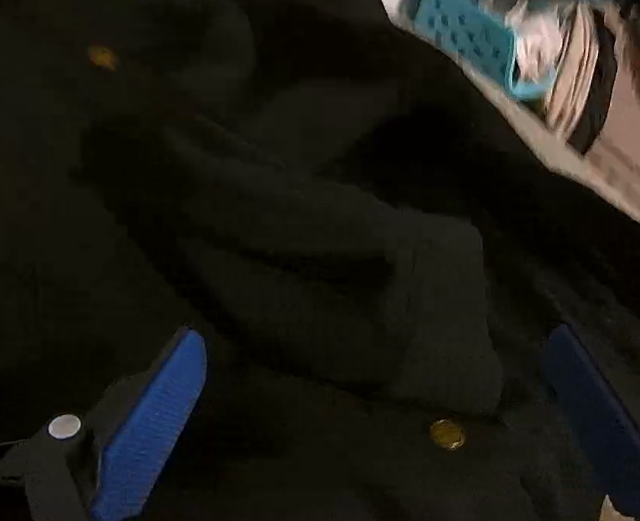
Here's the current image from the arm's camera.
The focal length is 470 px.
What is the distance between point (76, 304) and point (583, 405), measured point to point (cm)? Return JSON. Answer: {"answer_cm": 16}
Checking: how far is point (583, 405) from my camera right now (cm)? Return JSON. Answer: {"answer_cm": 9}
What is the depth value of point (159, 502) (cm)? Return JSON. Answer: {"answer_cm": 12}
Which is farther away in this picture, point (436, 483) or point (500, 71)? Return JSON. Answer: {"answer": "point (500, 71)"}
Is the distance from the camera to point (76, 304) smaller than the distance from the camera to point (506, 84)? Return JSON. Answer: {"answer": true}
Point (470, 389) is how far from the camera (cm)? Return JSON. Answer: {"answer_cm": 17}
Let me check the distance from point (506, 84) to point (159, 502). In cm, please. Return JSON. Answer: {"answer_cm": 80}
